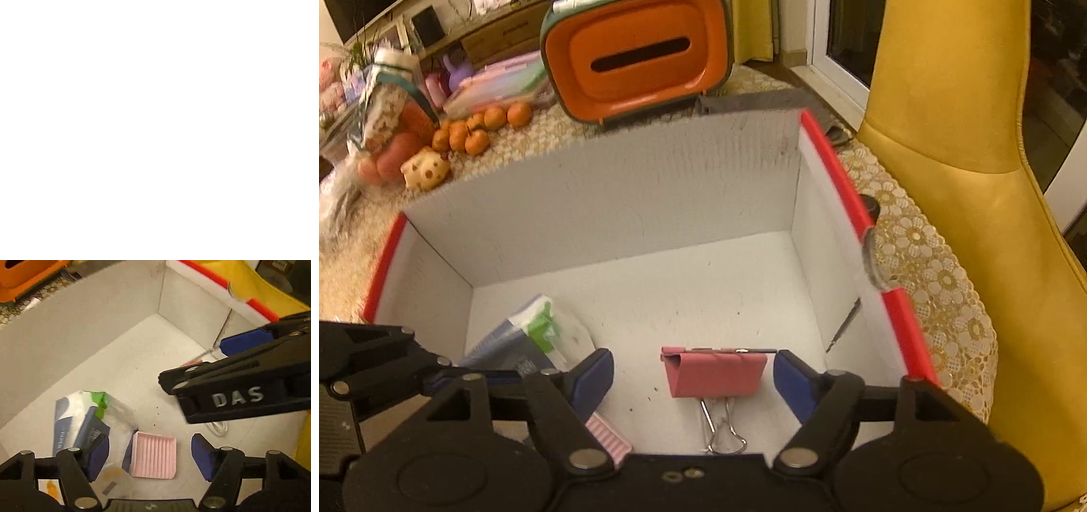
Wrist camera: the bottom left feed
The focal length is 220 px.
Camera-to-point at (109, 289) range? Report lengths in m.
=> Approx. 0.210 m.
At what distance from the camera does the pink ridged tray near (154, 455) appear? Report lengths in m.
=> Approx. 0.208 m.
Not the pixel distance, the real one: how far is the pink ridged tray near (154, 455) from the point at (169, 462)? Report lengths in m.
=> Approx. 0.018 m.
